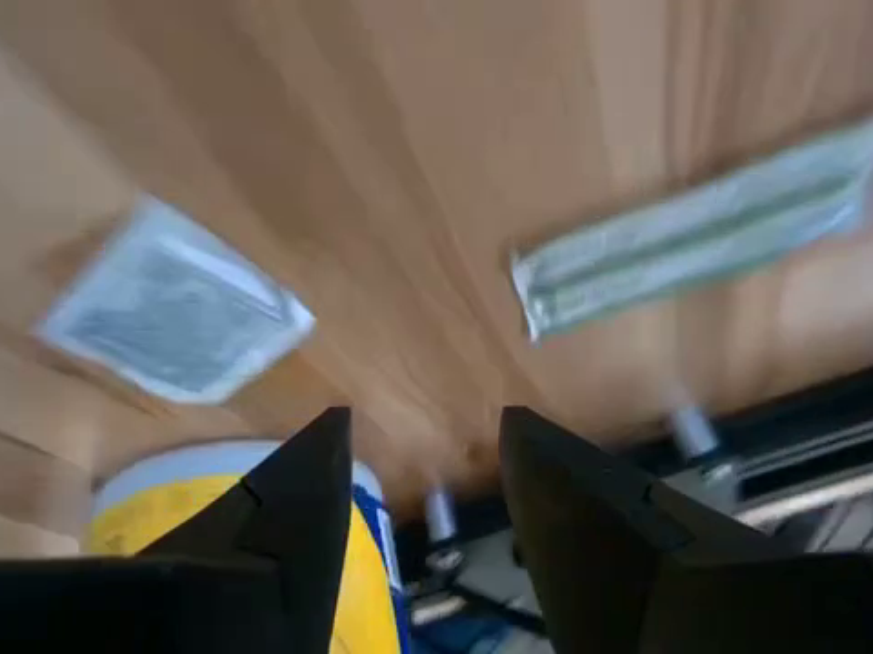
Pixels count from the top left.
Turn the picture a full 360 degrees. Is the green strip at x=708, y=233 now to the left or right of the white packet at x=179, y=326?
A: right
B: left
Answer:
A
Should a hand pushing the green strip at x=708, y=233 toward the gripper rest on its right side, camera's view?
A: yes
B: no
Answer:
A
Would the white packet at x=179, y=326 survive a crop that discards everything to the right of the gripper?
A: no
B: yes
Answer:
B
